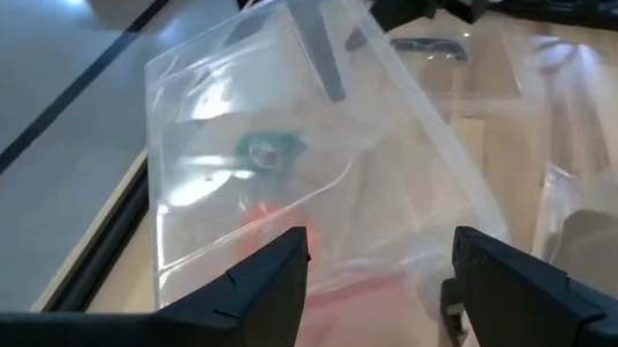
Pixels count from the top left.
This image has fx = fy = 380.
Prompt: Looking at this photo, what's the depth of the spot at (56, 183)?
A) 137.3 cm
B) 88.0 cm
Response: A) 137.3 cm

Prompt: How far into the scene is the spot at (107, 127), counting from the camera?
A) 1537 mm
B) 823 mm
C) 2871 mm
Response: A) 1537 mm

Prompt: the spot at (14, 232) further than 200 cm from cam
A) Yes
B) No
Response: B) No

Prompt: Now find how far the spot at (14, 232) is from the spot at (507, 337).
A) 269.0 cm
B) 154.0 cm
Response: B) 154.0 cm

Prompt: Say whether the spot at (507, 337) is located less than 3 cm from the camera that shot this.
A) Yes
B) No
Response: B) No

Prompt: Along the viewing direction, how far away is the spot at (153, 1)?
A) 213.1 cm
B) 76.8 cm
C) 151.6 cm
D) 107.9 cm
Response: A) 213.1 cm

